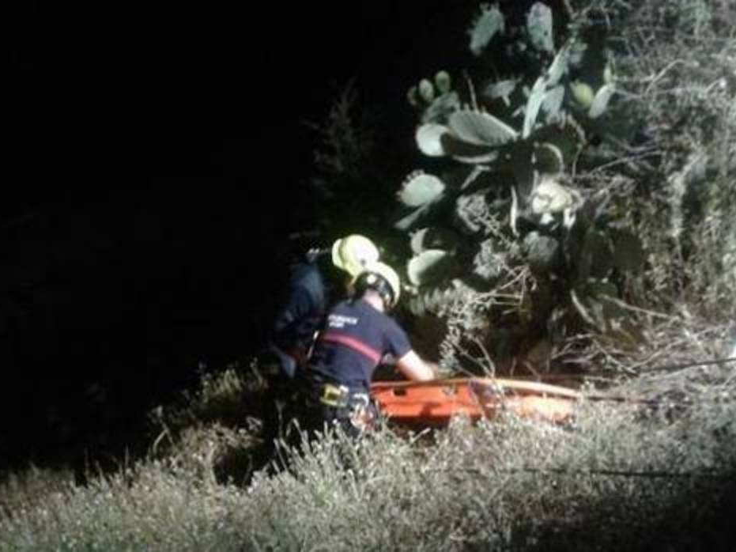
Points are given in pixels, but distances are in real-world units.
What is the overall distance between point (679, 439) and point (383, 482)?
50.2 inches

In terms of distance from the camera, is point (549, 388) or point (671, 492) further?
point (549, 388)

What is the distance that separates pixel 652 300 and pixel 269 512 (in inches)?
97.6

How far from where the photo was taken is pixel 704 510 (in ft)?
18.1

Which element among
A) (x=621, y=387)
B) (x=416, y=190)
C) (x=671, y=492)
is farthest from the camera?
(x=416, y=190)

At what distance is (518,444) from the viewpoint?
21.6 ft

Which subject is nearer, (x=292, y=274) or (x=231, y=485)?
(x=231, y=485)

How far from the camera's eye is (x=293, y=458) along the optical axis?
724cm

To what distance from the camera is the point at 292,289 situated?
9.02 metres

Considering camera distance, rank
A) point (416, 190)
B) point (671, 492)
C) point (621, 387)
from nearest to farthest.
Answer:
point (671, 492) < point (621, 387) < point (416, 190)

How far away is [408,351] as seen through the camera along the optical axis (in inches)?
316

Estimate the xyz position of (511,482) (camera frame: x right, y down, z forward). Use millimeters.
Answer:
(585, 846, 6143)

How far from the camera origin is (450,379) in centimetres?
774

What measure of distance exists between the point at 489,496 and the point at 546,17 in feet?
12.1

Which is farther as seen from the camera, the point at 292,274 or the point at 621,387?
the point at 292,274

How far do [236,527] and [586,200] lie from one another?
2989 mm

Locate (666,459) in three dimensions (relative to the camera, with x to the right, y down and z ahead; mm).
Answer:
(1188, 733, 6005)

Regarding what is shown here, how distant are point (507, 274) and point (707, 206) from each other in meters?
1.24

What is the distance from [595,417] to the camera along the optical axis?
674cm

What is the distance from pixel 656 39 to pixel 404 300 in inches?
81.3

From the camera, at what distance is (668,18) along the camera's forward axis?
27.2 ft

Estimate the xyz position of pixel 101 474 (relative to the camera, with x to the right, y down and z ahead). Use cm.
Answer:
(-153, 114, 853)

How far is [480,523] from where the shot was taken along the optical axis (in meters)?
5.90
